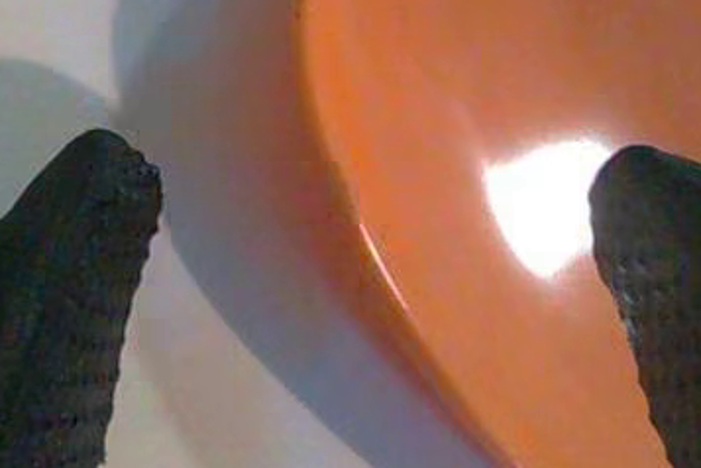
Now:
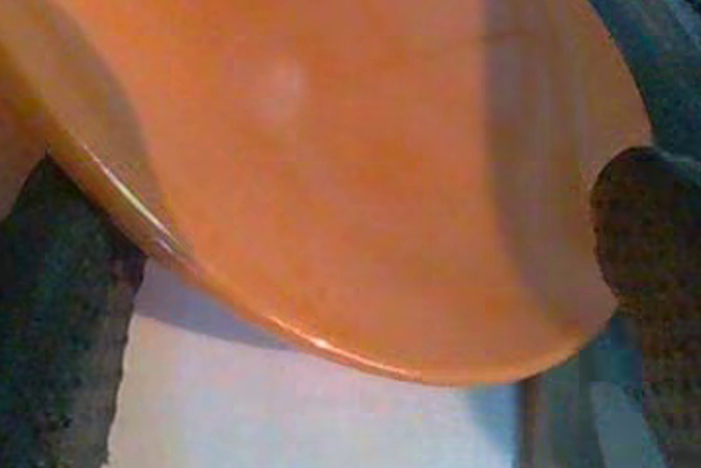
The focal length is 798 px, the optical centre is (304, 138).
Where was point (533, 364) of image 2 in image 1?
out of view
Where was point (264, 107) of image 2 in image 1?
out of view
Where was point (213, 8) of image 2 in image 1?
hidden
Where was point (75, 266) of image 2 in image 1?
on the gripper
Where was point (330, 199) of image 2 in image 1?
out of view
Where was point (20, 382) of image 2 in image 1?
on the gripper
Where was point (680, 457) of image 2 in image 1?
on the gripper
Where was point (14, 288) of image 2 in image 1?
on the gripper
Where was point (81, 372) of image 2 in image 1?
on the gripper
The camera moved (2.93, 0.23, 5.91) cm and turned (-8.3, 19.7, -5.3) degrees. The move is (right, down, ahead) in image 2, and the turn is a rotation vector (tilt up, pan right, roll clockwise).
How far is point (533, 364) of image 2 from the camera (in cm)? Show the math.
In image 1: out of view, so can't triangulate
Depth ≈ 14.0 cm
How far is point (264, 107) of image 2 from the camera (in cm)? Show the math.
In image 1: out of view, so can't triangulate
Depth ≈ 13.1 cm
